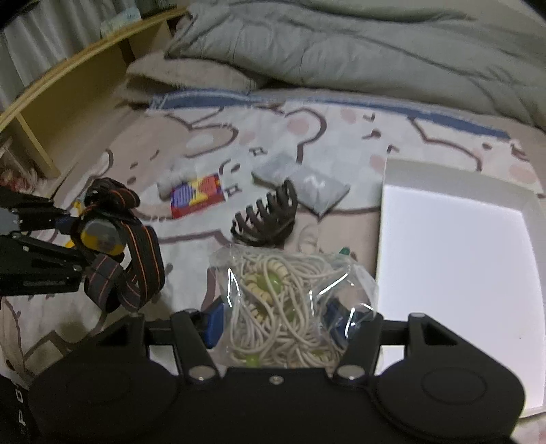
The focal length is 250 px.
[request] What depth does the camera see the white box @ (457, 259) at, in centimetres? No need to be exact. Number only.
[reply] 26
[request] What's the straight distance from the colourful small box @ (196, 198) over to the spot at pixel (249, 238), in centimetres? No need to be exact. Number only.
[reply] 13
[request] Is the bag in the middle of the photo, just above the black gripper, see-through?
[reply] Yes, it's see-through.
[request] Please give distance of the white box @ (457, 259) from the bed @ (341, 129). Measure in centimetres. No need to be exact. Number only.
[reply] 30
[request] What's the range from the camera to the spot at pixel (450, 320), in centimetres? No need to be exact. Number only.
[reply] 22
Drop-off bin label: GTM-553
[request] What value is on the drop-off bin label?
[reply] GTM-553
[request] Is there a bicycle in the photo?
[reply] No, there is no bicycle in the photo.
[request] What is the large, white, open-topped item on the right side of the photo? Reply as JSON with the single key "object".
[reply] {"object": "box"}
